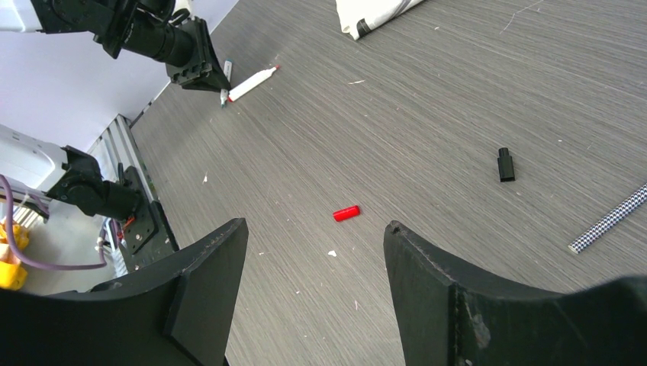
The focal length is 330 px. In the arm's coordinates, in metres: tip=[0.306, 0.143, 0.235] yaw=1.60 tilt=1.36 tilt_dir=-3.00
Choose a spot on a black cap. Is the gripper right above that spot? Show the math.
Black cap: pixel (506, 169)
Where the gripper would land: (416, 292)
Gap right in the picture ≈ 0.103 m
Gap up in the picture ≈ 0.105 m
Picture right, in the arm's axes = (cos(yaw), sin(yaw)) = (cos(1.60), sin(1.60)) = (-0.029, 1.000)
Picture up, in the arm's axes = (-sin(yaw), cos(yaw)) = (-1.000, -0.029)
Move = gap right × picture right + gap up × picture up = 0.103 × (-0.029, 1.000) + 0.105 × (-1.000, -0.029) = (-0.108, 0.100) m
New position = tip + move = (0.306, 0.143) + (-0.108, 0.100) = (0.198, 0.243) m
Length of the move = √((-0.108)² + 0.100²) = 0.147 m
Lined up (within 0.02 m)? 0.147 ≥ 0.02, so no
